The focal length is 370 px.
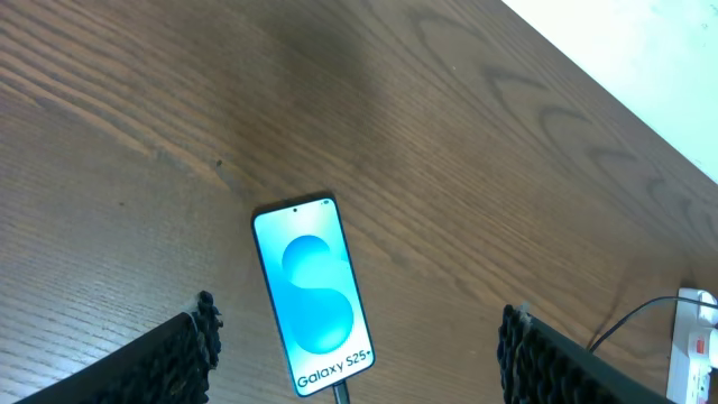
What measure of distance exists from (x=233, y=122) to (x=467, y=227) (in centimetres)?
25.3

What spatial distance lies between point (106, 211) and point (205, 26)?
0.543ft

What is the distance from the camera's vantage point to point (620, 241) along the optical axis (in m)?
0.50

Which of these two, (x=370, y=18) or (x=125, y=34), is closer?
(x=125, y=34)

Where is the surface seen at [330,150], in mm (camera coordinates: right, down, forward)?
(-29, -47, 333)

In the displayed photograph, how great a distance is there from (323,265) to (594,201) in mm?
387

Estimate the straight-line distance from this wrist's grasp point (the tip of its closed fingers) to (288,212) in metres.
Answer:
0.22

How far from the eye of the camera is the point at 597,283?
0.47m

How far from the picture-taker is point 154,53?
0.28 m

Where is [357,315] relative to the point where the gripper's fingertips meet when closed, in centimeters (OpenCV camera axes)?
(-0.3, 6.6, 22.4)

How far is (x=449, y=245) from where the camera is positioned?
379mm

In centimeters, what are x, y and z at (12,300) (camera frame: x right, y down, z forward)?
(-22.6, 6.3, 23.4)

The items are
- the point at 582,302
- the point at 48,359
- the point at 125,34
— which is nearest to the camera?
the point at 48,359

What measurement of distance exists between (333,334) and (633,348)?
0.44 meters

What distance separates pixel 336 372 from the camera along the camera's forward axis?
30.7 centimetres

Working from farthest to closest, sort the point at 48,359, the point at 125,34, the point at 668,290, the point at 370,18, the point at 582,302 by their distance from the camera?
1. the point at 668,290
2. the point at 582,302
3. the point at 370,18
4. the point at 125,34
5. the point at 48,359

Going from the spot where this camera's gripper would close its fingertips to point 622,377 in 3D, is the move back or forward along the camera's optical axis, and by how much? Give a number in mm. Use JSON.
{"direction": "back", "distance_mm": 32}

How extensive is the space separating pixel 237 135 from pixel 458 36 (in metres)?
0.27

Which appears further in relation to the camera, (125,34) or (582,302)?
(582,302)

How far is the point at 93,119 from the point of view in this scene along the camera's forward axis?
0.853ft

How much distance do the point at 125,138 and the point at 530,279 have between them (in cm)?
42.4

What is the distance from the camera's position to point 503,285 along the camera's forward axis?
40.4cm

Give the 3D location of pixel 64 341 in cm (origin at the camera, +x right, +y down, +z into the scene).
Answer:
(-20.0, 9.4, 24.3)

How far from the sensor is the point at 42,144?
0.810 feet

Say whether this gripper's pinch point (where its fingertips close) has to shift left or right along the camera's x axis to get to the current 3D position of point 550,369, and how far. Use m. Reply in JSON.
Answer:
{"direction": "right", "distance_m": 0.042}

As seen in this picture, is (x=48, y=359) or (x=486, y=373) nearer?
(x=48, y=359)

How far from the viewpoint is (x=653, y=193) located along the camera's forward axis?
1.783ft
